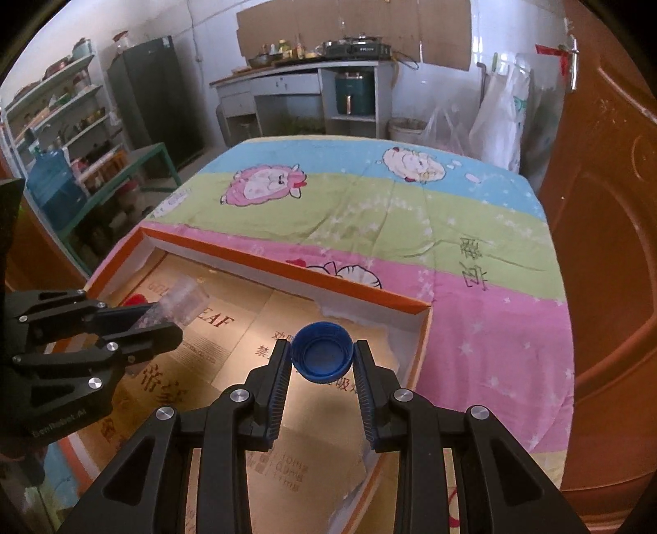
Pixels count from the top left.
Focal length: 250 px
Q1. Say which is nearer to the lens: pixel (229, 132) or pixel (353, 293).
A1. Pixel (353, 293)

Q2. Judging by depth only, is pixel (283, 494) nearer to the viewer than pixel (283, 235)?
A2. Yes

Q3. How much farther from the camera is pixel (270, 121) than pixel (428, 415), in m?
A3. 1.48 m

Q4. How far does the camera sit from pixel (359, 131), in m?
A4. 1.36 m

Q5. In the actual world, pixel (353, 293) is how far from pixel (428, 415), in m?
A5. 0.09 m

